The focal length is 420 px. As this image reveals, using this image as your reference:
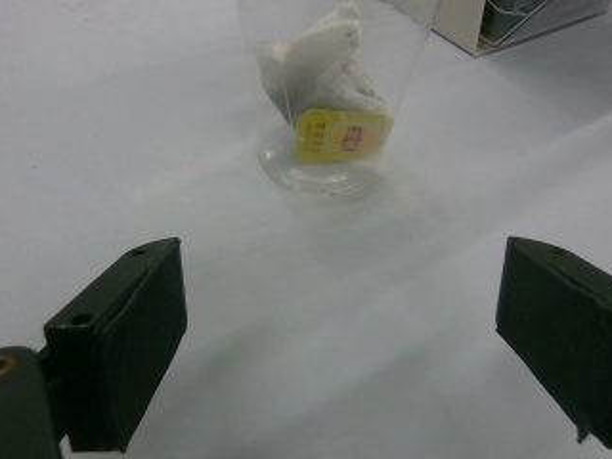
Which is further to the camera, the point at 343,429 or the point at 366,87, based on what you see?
the point at 366,87

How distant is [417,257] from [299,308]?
0.147 ft

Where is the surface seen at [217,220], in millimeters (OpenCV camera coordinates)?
(-31, -3, 145)

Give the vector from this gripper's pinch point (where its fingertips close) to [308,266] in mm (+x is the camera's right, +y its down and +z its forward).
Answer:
(-10, 5, 22)

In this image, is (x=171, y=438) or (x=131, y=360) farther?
(x=171, y=438)

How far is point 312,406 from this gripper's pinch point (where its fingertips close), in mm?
40

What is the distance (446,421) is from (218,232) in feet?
0.294

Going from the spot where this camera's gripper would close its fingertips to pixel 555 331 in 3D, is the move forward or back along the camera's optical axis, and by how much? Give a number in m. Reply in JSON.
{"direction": "back", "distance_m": 0.036}

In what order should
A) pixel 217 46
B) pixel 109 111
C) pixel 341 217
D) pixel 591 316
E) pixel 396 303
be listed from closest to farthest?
1. pixel 591 316
2. pixel 396 303
3. pixel 341 217
4. pixel 109 111
5. pixel 217 46

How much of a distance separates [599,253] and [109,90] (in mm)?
211

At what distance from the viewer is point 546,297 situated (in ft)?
0.261

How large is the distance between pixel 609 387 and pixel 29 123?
0.207 metres

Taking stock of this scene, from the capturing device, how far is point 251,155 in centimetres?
16.7

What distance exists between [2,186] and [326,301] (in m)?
0.124

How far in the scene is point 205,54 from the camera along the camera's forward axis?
0.697 ft

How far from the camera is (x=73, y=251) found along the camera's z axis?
134 millimetres

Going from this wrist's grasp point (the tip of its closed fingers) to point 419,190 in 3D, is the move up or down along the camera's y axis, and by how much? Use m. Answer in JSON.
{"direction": "up", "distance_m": 0.023}

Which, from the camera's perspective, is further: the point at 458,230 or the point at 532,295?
the point at 458,230

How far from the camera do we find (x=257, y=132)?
0.570 ft

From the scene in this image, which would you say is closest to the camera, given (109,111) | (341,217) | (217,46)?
(341,217)

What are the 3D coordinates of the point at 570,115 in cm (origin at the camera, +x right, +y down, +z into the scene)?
(12.7, -5.5, 19.7)

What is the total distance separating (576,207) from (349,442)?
0.412 feet

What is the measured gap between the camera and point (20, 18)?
0.738 feet

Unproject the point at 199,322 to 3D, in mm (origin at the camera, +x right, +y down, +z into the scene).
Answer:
(-31, 27, 121)

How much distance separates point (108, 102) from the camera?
7.23 inches

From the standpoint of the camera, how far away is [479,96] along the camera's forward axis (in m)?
0.202

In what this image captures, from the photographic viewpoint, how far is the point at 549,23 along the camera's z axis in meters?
0.233
